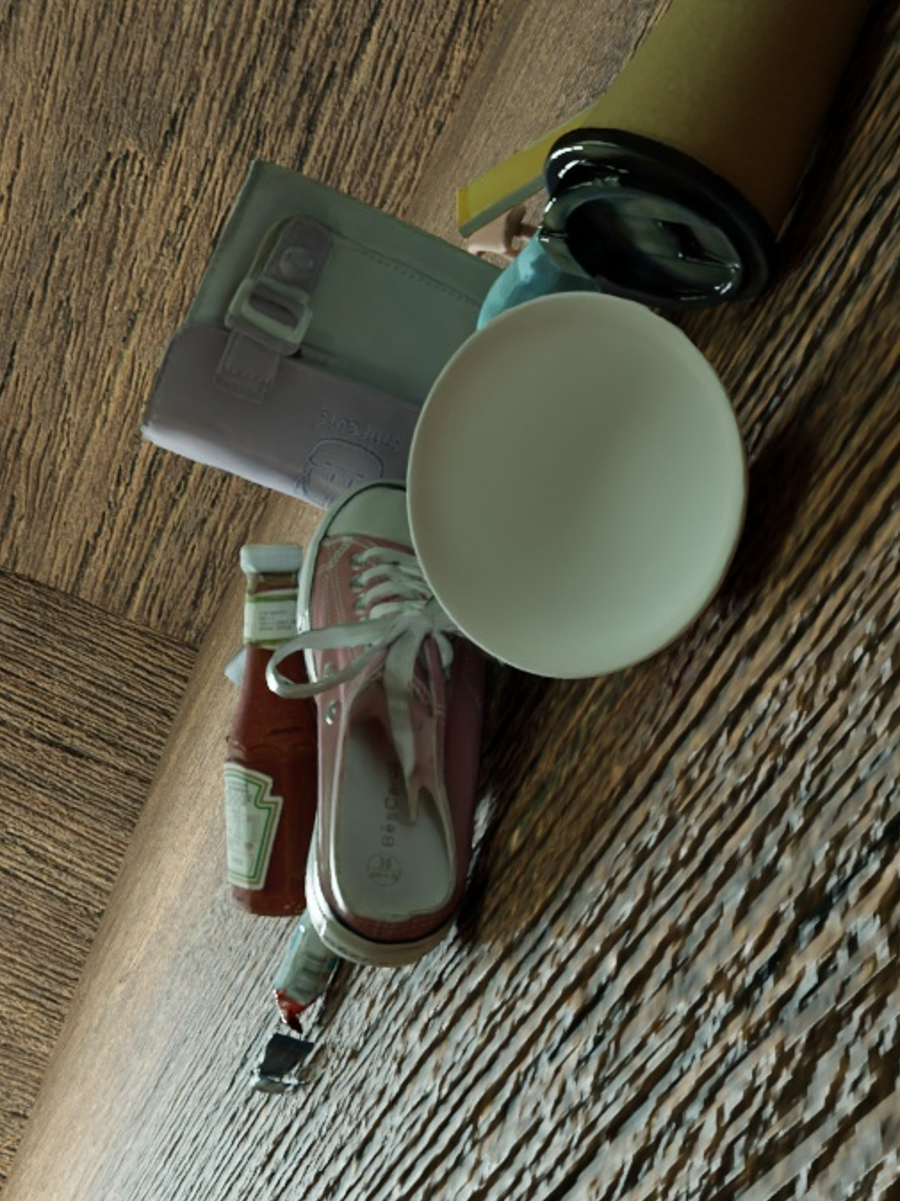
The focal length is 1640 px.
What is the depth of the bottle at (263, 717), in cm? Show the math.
Opposite edges: (270, 543), (267, 915)
Physical span parallel to the image plane ≈ 20.8 cm
Span in pixels = √((270 - 267)² + (915 - 543)²) = 372 px
Distance from the camera = focal length · physical span / span in pixels = 1640 · 20.8 / 372 = 91.7 cm
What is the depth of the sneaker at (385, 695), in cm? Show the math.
Opposite edges: (345, 498), (422, 954)
Physical span parallel to the image plane ≈ 19.2 cm
Span in pixels = √((422 - 345)² + (954 - 498)²) = 462 px
Distance from the camera = focal length · physical span / span in pixels = 1640 · 19.2 / 462 = 68.2 cm
